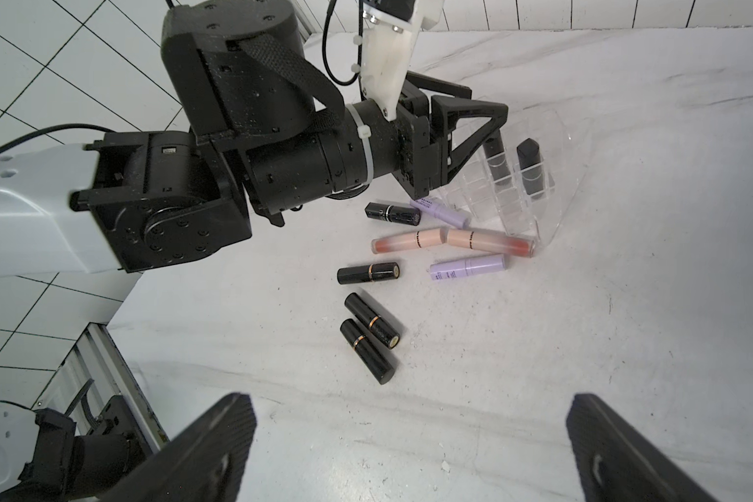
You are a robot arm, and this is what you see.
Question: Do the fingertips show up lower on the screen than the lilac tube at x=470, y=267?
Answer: Yes

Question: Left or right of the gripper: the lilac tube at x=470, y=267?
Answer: Right

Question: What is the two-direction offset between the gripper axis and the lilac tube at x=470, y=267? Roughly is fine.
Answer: Right by 6 centimetres, down by 11 centimetres

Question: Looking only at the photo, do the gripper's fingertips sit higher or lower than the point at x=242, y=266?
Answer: Lower

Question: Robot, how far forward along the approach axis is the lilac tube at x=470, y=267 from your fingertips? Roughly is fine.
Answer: 23 centimetres

